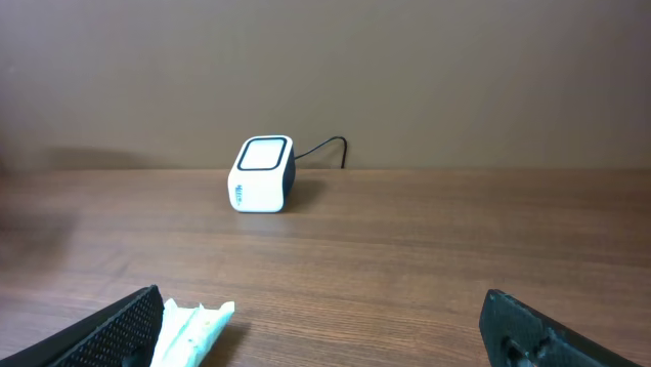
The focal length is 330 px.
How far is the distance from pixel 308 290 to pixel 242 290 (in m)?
0.075

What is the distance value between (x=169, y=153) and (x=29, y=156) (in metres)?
0.408

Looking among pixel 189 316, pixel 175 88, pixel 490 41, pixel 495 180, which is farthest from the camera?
pixel 175 88

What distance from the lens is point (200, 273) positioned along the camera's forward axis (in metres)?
0.401

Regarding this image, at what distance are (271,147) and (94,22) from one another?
43.3cm

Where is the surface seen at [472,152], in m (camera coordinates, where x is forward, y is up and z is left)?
(0.585, 0.055, -0.258)

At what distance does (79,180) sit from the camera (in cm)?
71.9

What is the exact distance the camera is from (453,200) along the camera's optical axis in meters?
0.501

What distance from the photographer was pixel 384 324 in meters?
0.311

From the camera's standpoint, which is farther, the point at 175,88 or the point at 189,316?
the point at 175,88

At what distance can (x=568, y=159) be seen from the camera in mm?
557

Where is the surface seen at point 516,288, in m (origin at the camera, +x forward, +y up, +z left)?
(0.335, -0.106, -0.192)

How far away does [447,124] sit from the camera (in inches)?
22.52

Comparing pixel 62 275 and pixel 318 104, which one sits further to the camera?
pixel 318 104

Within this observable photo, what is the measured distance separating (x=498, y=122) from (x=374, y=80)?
21.9 centimetres

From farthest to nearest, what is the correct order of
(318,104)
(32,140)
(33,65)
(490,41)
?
1. (32,140)
2. (33,65)
3. (318,104)
4. (490,41)

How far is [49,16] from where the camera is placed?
63.1cm

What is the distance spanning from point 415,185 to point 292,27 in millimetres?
334

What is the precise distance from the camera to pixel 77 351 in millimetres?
62

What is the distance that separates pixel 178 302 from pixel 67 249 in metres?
0.247

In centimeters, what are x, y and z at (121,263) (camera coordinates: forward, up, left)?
(43.1, -10.6, 26.9)

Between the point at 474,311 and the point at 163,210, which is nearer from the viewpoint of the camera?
the point at 474,311

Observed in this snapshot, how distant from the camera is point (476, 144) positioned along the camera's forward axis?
22.69 inches
